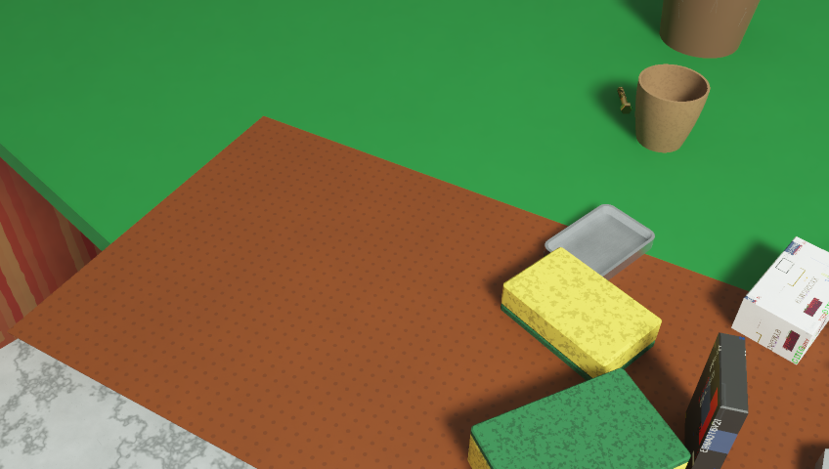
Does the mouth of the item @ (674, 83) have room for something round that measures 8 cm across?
no
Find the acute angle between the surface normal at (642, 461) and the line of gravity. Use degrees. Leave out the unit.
0
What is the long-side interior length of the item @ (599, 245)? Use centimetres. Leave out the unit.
7
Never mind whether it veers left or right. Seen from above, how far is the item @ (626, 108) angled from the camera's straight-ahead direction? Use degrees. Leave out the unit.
1
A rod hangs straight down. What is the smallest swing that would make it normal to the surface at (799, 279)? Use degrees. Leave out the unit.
0
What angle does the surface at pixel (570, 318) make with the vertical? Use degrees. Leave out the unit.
90
